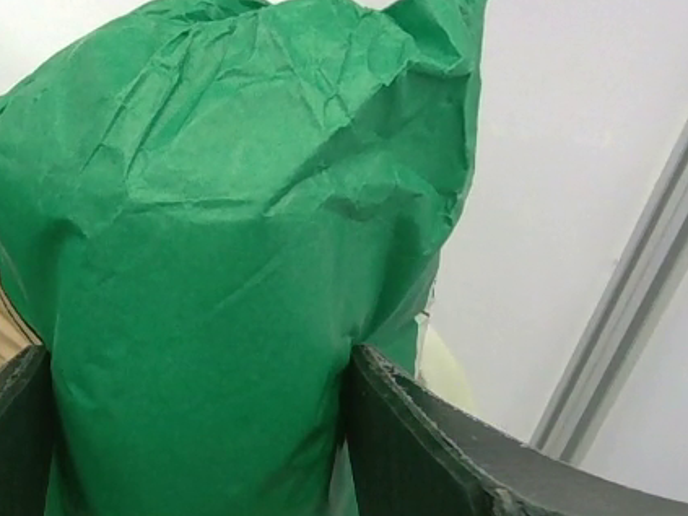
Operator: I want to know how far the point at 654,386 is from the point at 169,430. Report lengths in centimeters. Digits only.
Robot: 49.0
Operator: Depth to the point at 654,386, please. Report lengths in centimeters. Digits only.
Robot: 53.5
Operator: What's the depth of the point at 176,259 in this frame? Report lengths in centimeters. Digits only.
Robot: 10.5
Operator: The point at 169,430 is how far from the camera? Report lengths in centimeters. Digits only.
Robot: 11.3
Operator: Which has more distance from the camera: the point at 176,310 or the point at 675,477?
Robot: point at 675,477
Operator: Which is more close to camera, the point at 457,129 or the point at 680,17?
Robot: point at 457,129
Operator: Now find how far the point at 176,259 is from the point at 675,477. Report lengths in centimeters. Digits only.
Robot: 48.0
